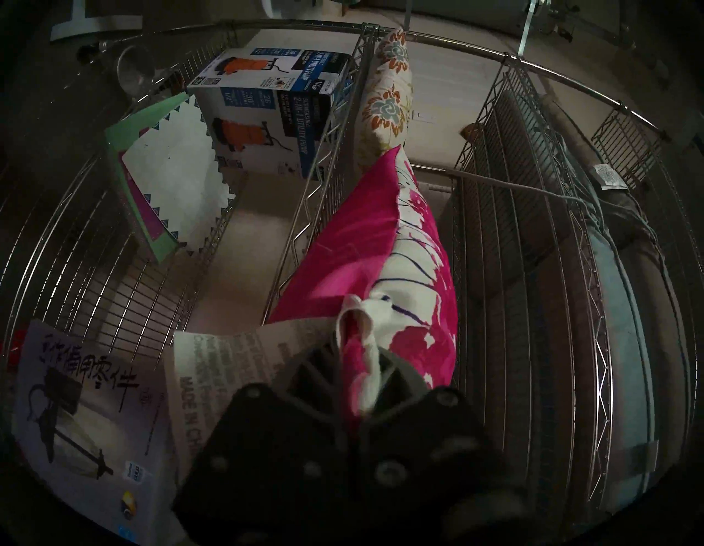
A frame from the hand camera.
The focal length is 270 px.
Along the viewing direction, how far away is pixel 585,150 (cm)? It's 46.0cm away.
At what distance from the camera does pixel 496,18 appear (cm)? It's 153.5cm away.
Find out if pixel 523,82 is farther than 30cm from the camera Yes
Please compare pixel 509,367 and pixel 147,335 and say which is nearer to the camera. Pixel 509,367 sits closer.
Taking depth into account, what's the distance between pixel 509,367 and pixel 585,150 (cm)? approx 46.4cm
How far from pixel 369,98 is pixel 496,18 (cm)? About 209.9cm.
